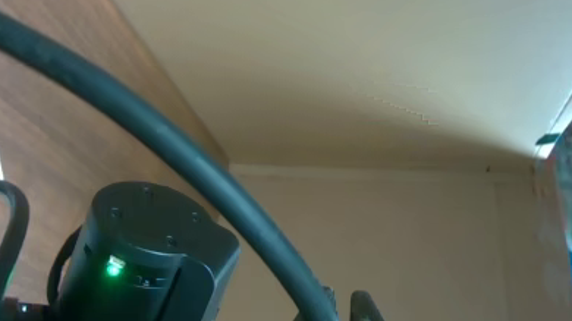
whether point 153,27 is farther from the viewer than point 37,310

yes

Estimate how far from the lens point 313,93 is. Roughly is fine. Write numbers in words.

eighty-nine centimetres

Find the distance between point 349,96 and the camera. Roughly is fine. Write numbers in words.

eighty-nine centimetres

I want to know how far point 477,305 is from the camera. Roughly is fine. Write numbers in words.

ninety-four centimetres

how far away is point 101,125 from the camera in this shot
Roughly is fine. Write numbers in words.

seventy-two centimetres

